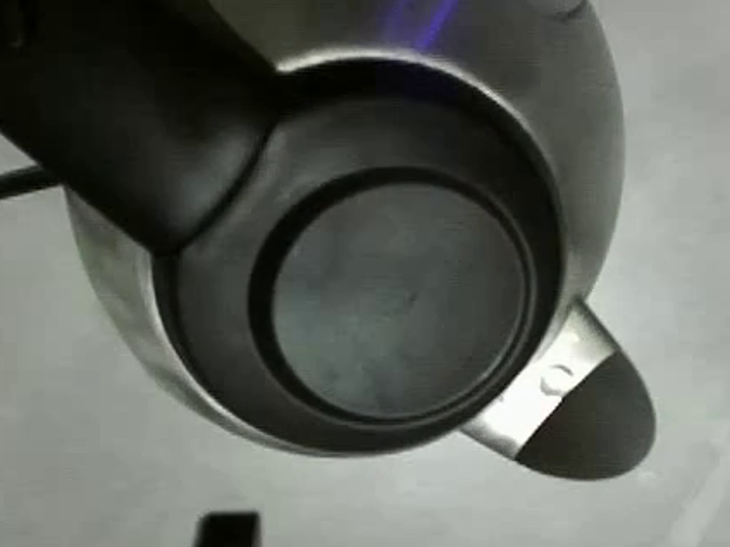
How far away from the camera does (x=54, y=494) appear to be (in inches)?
21.01

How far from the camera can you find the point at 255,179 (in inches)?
9.60

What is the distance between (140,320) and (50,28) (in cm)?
7.2

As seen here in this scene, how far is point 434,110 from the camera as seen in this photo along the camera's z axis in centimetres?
24.8

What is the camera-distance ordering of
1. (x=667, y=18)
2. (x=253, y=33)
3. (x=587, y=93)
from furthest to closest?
(x=667, y=18) → (x=587, y=93) → (x=253, y=33)

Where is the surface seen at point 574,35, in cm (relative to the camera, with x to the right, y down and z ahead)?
(4.9, -5.5, 30.2)

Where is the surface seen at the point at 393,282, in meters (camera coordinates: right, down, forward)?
(0.006, 0.002, 0.249)

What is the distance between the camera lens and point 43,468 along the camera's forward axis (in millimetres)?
530

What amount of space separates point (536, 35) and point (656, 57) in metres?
0.202

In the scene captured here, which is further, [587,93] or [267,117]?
[587,93]

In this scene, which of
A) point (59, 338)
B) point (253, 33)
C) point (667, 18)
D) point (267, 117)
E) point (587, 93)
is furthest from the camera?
point (59, 338)

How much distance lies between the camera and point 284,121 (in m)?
0.243

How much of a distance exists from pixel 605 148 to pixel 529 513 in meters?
0.271

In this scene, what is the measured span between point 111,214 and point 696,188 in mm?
296

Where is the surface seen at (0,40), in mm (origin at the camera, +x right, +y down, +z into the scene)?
(-67, -43, 242)

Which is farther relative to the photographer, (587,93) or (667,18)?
(667,18)

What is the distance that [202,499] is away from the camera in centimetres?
53.4

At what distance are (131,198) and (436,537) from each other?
328mm

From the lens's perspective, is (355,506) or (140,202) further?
(355,506)

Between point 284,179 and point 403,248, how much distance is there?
0.086ft

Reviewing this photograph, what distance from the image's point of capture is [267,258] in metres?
0.247

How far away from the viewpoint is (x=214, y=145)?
244 millimetres

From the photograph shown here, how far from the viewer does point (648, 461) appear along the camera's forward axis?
1.738 feet
